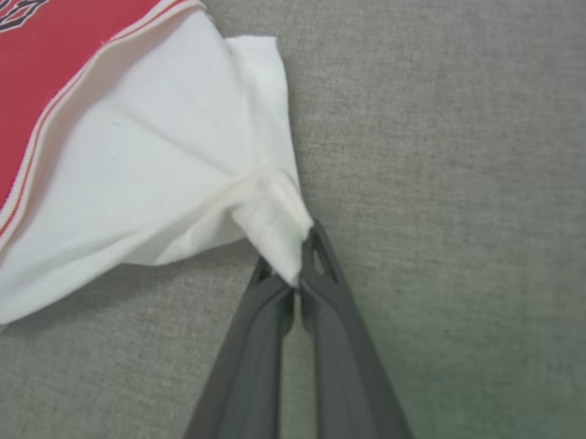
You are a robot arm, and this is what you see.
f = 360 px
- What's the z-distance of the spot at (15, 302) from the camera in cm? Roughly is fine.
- 13 cm or so.
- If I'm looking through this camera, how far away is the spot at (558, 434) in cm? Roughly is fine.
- Its depth is about 10 cm.
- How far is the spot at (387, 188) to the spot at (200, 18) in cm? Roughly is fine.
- approx 12 cm
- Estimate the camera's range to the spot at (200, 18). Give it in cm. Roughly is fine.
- The depth is 16 cm.
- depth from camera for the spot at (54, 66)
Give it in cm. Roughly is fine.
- The depth is 17 cm.
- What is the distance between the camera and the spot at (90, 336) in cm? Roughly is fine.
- The spot at (90, 336) sits about 13 cm away.
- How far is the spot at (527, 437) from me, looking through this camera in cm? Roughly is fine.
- Roughly 10 cm.
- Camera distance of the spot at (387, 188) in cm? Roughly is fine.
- Close to 12 cm.
